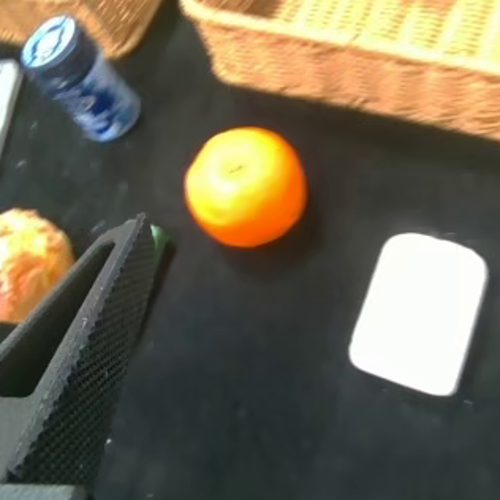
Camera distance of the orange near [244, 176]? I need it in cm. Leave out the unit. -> 30.6
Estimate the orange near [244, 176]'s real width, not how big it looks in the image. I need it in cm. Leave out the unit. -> 7.2
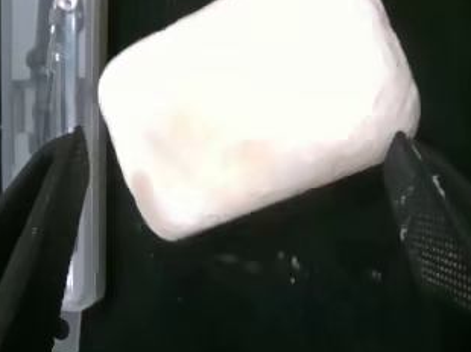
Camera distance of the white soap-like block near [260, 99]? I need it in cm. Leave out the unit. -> 12.9
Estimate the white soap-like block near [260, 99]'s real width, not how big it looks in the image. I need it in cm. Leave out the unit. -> 5.8
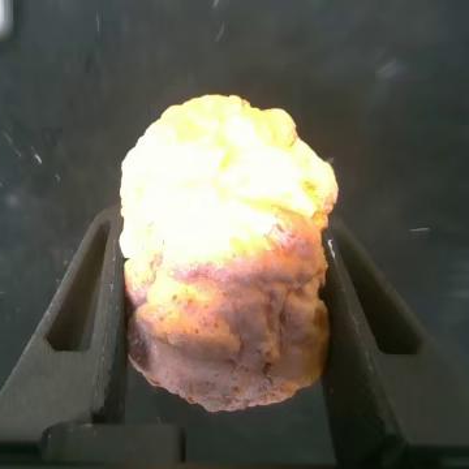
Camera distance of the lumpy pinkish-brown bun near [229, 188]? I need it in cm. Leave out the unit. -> 9.2
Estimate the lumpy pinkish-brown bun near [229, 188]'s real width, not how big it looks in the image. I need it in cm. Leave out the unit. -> 4.6
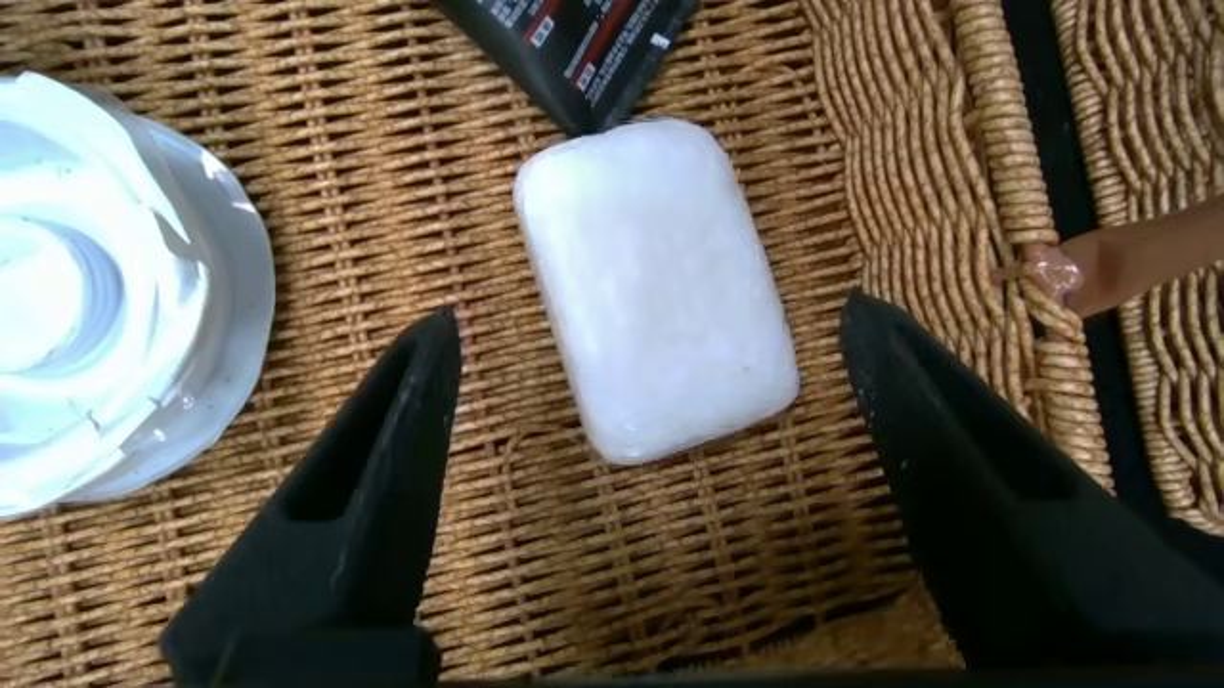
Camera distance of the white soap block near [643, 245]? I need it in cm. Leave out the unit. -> 15.7
